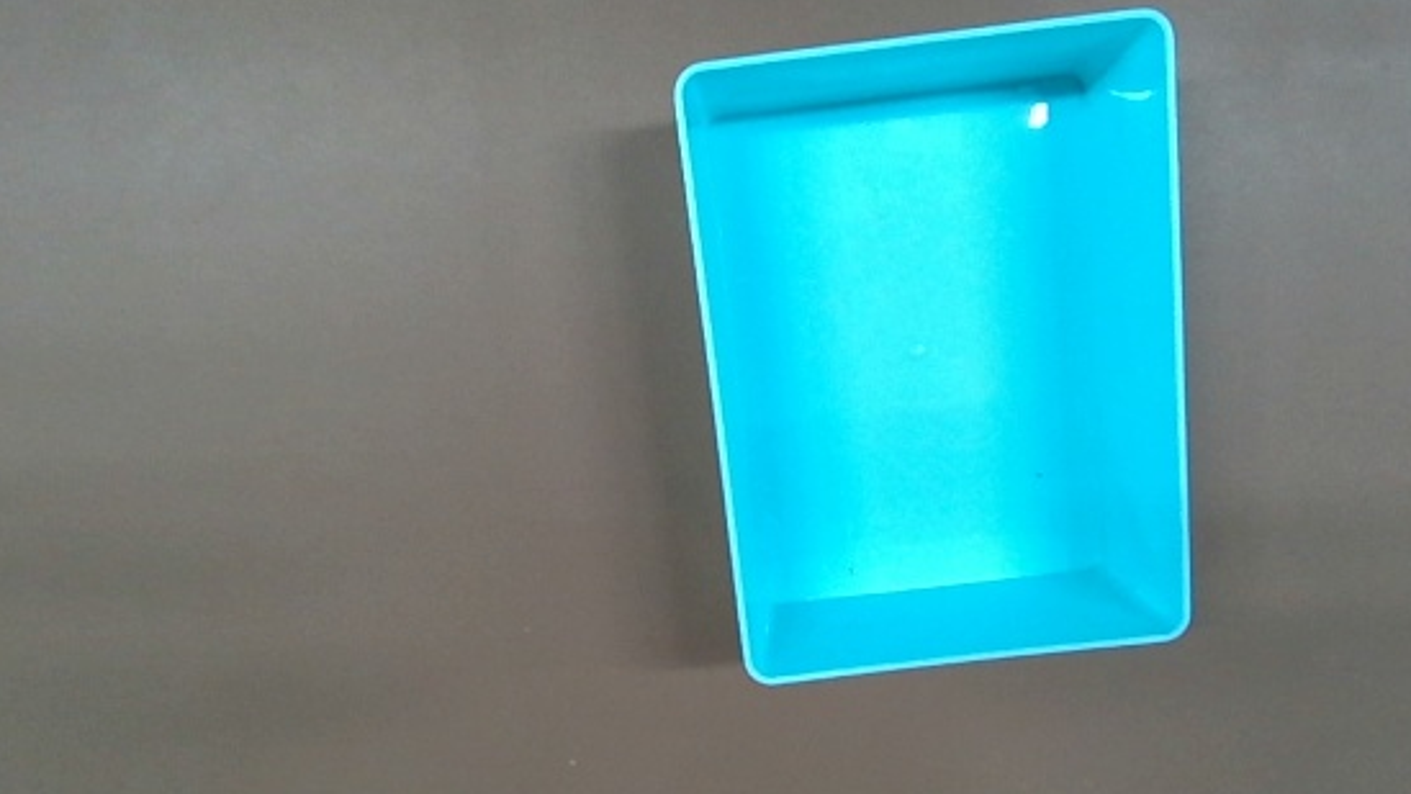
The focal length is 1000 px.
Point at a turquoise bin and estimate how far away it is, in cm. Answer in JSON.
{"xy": [1152, 345], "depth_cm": 52.4}
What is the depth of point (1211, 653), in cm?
64.4
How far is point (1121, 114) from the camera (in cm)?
52.6
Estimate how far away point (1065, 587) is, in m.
0.612
